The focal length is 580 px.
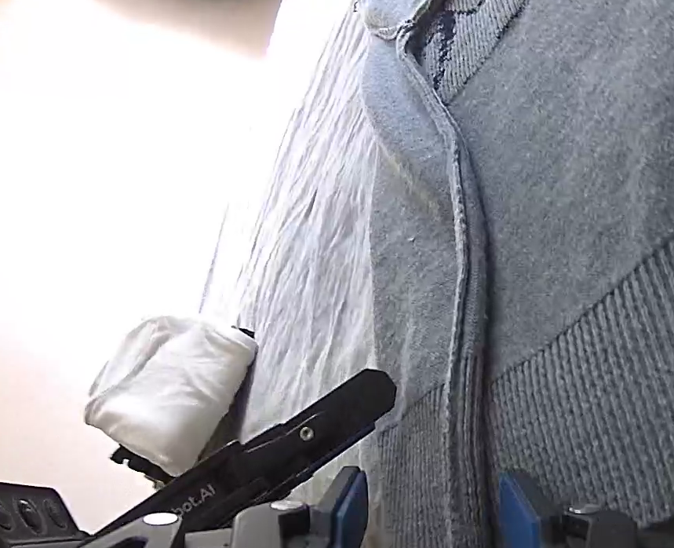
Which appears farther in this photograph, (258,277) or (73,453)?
(73,453)

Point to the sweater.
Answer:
(659, 212)

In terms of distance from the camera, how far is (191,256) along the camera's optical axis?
2.055 m

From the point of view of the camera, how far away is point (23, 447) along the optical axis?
160.3 centimetres

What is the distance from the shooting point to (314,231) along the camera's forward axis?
51.9 cm

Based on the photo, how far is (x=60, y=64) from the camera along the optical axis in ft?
7.000

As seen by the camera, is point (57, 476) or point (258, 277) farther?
point (57, 476)

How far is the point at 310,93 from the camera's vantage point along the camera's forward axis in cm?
77.0

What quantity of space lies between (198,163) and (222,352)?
1646 mm

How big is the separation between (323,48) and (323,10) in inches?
6.96

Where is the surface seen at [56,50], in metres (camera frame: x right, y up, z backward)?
(-1.214, 0.962, -2.149)

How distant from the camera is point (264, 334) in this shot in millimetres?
623

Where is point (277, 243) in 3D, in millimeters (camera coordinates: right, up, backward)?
(-70, 36, -678)

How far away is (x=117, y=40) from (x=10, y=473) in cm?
176.2

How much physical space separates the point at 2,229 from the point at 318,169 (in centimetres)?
171.8

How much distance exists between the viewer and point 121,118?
215.3 cm

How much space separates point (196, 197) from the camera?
214.9 centimetres
